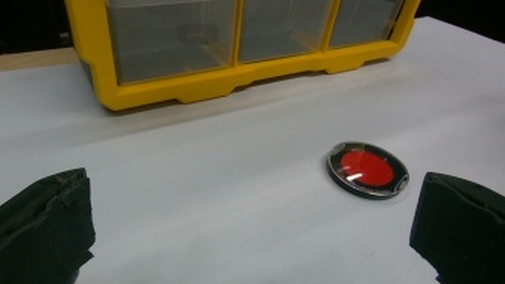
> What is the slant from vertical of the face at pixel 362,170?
roughly 88°
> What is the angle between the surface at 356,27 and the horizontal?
roughly 87°
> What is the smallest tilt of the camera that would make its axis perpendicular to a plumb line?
roughly 37°
